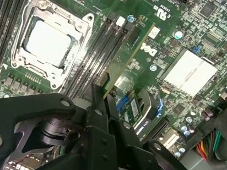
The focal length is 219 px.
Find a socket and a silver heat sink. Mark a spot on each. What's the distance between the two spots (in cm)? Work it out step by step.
Socket: pixel (49, 40), depth ≈ 24.7 cm
Silver heat sink: pixel (189, 72), depth ≈ 24.5 cm
Offset in the image plane ≈ 16.3 cm
Depth offset = 24.7 - 24.5 = 0.2 cm
Straight-line distance = √(offset in the image plane² + depth offset²) = √(16.3² + 0.2²) = 16.3 cm
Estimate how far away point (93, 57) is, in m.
0.26
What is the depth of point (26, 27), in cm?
24.5
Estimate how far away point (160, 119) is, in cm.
29.0
